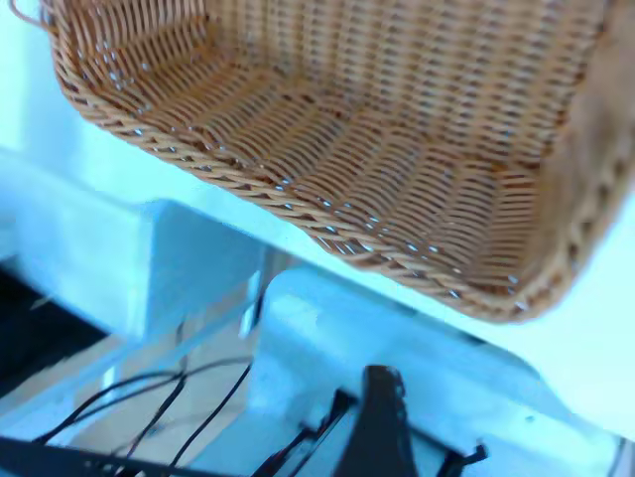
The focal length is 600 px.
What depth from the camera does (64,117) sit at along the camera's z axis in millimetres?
609

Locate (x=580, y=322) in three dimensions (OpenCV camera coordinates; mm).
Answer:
(174, 51, 394)

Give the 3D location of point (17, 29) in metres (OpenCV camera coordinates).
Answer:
(-0.291, -0.212, 0.602)

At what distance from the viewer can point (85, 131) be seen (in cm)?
59.9

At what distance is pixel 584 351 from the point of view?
15.73 inches

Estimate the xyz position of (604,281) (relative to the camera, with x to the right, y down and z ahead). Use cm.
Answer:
(18.1, 2.4, 37.7)

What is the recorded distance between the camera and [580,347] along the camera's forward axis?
40.0cm

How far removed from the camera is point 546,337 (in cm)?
41.0

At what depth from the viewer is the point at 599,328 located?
38.9cm

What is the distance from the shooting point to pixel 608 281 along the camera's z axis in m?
0.376

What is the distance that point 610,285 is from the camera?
37.6cm

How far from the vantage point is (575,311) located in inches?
15.47
